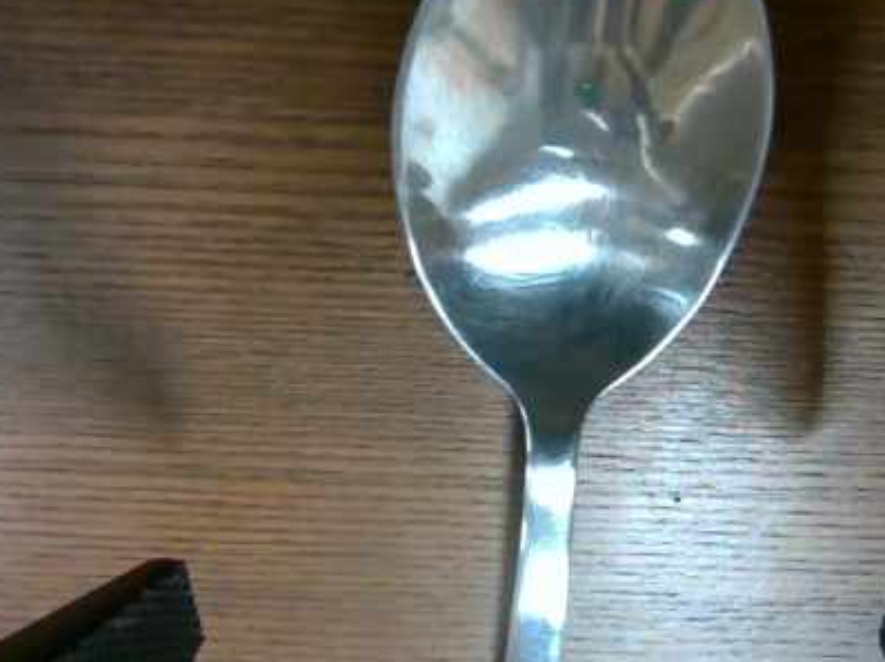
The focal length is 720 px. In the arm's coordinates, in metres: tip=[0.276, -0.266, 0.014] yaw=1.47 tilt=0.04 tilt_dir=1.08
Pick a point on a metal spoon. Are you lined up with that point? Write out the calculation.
Metal spoon: pixel (581, 183)
Where the gripper would land: (526, 500)
Gap right in the image ≈ 0.006 m
Gap up in the image ≈ 0.052 m
Image right, in the arm's axes = (cos(yaw), sin(yaw)) = (cos(1.47), sin(1.47)) = (0.101, 0.995)
Image up, in the arm's axes = (-sin(yaw), cos(yaw)) = (-0.995, 0.101)
Move = gap right · image right + gap up · image up = 0.006 · (0.101, 0.995) + 0.052 · (-0.995, 0.101) = (-0.051, 0.011) m
Target = tip + move = (0.276, -0.266) + (-0.051, 0.011) = (0.225, -0.255) m
Distance to move = √((-0.051)² + 0.011²) = 0.052 m
Lined up (within 0.02 m)? 0.052 ≥ 0.02, so no
